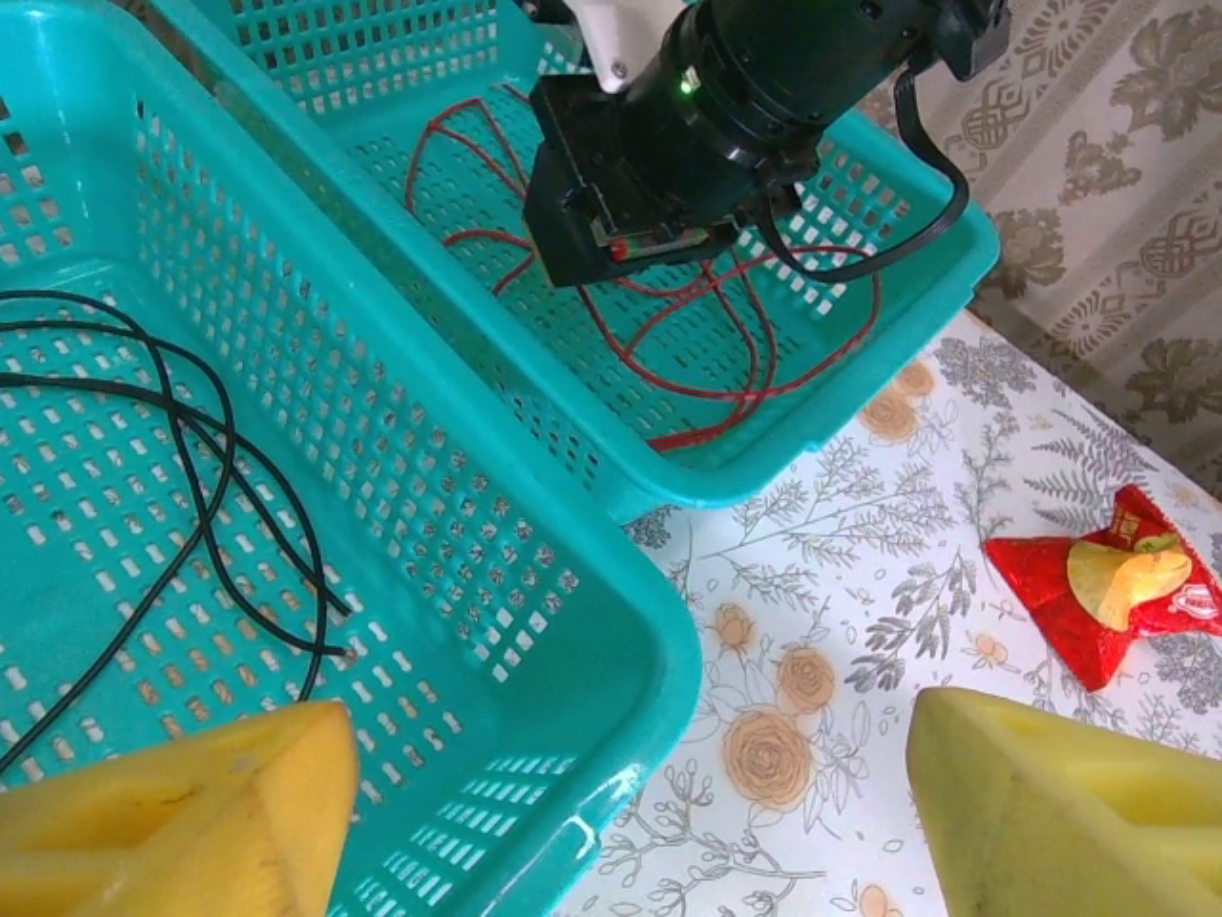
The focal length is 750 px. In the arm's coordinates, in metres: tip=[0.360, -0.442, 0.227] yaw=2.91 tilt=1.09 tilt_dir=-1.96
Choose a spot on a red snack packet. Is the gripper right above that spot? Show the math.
Red snack packet: at (1110, 593)
Spot straight below the gripper: (516, 845)
Error right in the picture ≈ 0.293 m
Error up in the picture ≈ 0.127 m
Picture right, in the arm's axes = (cos(yaw), sin(yaw)) = (cos(2.91), sin(2.91)) = (-0.973, 0.230)
Picture up, in the arm's axes = (-sin(yaw), cos(yaw)) = (-0.230, -0.973)
Move = error right × picture right + error up × picture up = 0.293 × (-0.973, 0.230) + 0.127 × (-0.230, -0.973) = (-0.314, -0.056) m
Target = tip + move = (0.360, -0.442) + (-0.314, -0.056) = (0.046, -0.498) m
Length of the move = √((-0.314)² + (-0.056)²) = 0.319 m
Lined up (within 0.02 m)? 0.319 ≥ 0.02, so no
